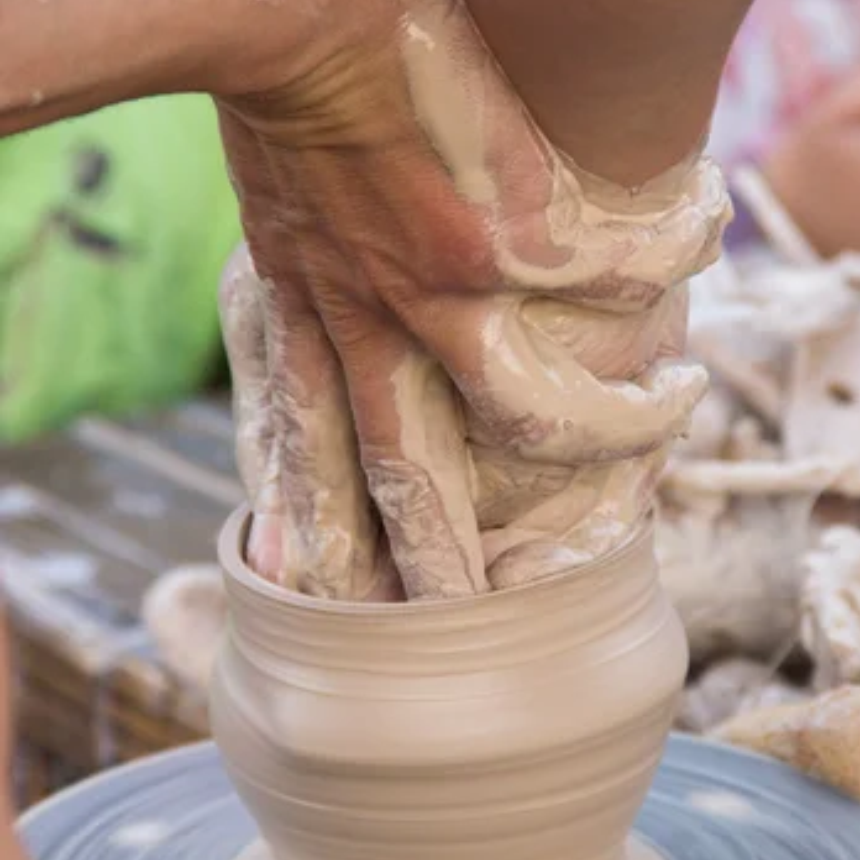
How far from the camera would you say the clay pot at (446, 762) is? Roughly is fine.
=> 110 cm
